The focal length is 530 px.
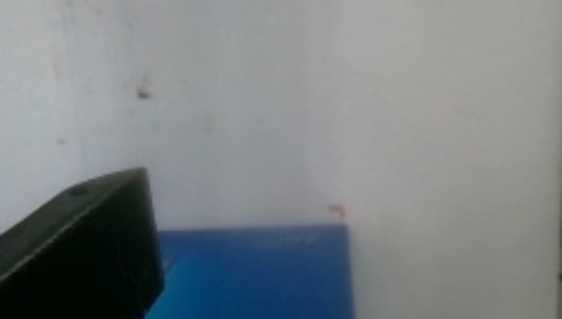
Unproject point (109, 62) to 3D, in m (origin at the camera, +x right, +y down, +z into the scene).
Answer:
(-0.098, -0.057, 0.330)

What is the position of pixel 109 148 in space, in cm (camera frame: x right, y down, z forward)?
(-10.1, -0.6, 33.9)

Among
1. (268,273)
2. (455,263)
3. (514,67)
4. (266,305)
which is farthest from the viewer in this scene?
(455,263)

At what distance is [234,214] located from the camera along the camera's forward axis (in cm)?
34.0

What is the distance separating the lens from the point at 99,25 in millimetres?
326

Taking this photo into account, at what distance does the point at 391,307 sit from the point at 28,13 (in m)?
0.28

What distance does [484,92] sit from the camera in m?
0.31

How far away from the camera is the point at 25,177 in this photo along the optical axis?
13.70 inches

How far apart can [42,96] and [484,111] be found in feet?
0.87

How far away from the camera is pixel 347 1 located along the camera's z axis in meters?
0.31

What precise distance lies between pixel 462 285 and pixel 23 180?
282 millimetres

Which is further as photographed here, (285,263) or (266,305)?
(285,263)

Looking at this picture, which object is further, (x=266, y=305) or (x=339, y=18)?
(x=339, y=18)

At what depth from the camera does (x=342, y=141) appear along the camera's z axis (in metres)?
0.32

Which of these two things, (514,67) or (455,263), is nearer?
(514,67)

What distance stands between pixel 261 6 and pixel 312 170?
0.334 feet

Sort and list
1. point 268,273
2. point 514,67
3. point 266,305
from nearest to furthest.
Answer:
point 266,305
point 268,273
point 514,67

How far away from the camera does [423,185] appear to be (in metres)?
0.32

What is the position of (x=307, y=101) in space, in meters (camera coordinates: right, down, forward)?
(0.017, -0.035, 0.322)

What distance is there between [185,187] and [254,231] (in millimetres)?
50

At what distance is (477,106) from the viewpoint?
312 millimetres

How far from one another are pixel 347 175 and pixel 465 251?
9.2cm

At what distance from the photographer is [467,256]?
329 millimetres
